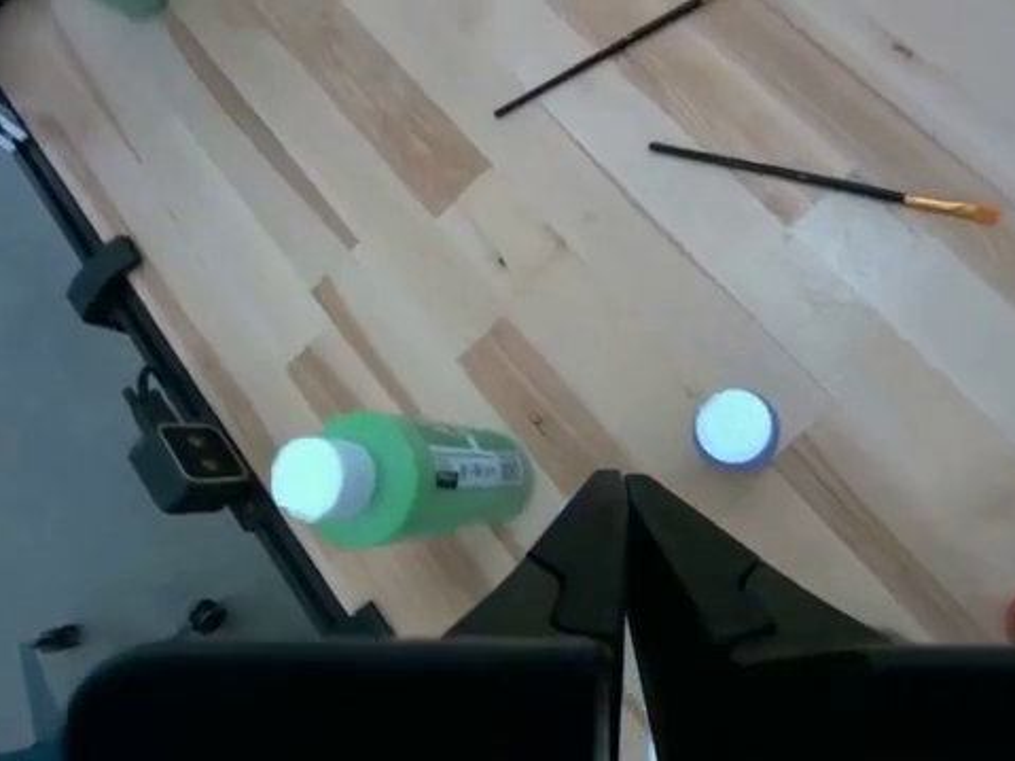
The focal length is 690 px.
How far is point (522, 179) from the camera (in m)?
0.394
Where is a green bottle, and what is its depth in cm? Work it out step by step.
Pixel: (397, 478)
Opposite edges: (391, 415), (411, 536)
Apparent size = sqrt((411 - 391)**2 + (536 - 415)**2) = 123 px
Real size ~ 4.5 cm
Depth = focal length * real size / apparent size = 690 * 4.5 / 123 = 25.2 cm
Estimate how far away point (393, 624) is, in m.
0.381
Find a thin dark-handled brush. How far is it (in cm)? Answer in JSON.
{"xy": [980, 213], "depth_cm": 32.5}
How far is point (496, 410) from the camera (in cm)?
38.1
